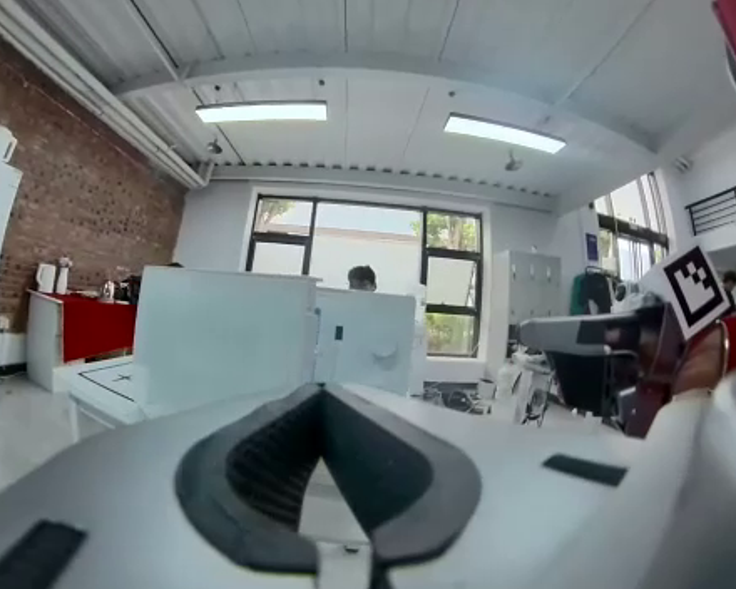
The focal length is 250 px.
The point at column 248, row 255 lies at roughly 3.25 m from the camera.
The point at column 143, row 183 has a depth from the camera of 2.01 m.
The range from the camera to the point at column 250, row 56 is 1.29 m.
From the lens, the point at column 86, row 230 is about 1.41 m away.
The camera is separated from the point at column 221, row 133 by 2.22 m.
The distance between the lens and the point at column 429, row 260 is 3.61 m.
